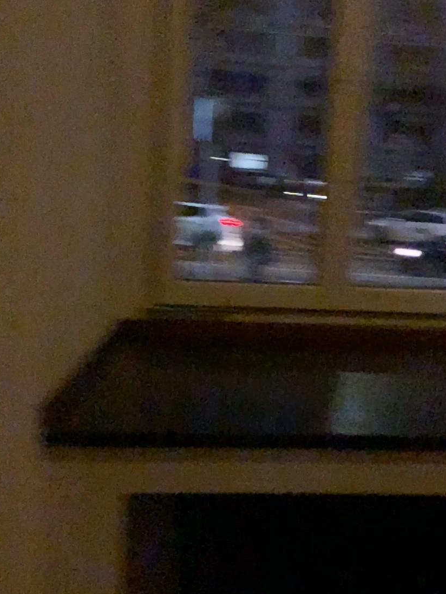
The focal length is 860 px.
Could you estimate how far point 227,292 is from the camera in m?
2.68

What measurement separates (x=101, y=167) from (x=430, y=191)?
3.41 ft

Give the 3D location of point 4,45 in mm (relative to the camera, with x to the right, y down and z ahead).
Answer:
(-333, -381, 1329)

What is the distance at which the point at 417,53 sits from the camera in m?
2.69

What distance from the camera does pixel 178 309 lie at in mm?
2655

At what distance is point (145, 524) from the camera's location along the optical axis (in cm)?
197

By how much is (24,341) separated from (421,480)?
0.86 meters

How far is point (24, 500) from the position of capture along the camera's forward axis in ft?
5.40

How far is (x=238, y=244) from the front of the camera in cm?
268

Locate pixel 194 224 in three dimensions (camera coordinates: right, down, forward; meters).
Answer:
(-0.09, -0.22, 2.66)

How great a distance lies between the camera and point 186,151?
2.63 m

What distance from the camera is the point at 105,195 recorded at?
2498 millimetres

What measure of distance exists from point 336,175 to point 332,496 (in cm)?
113

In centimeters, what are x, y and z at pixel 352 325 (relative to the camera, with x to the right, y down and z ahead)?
(41, 9, 273)

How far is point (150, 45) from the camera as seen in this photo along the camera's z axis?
2556mm
